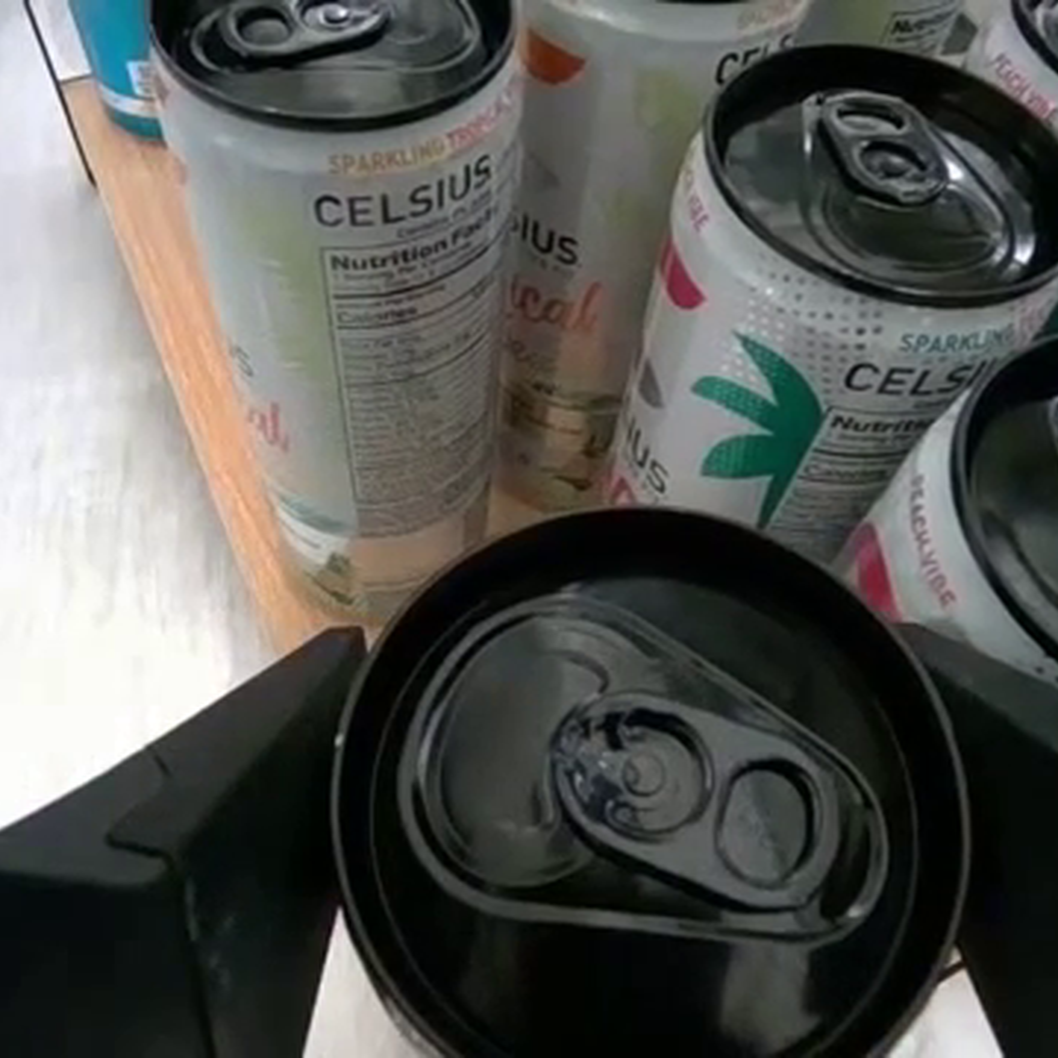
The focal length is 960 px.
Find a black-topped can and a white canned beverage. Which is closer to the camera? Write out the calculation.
Black-topped can: at (650, 806), depth ~ 8.0 cm
White canned beverage: at (880, 195), depth ~ 13.3 cm
Compare the depths: 8.0 < 13.3
Closer to the camera: black-topped can
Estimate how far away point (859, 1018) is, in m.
0.07
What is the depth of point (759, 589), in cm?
9.4
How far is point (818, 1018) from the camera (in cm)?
7.4
